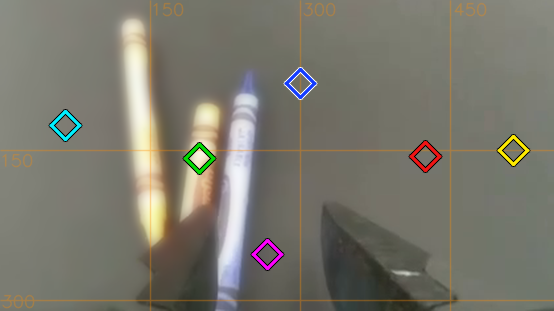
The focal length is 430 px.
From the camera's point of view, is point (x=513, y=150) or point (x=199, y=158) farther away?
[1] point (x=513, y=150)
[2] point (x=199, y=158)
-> 1
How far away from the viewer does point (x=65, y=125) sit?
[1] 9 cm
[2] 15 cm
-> 2
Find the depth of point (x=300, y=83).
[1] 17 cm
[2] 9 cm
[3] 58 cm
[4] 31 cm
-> 1
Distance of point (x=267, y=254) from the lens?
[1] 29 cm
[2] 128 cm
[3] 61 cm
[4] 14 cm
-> 4
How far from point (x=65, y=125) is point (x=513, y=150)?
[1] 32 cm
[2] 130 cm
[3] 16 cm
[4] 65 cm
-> 3
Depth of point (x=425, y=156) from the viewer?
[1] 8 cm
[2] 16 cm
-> 2
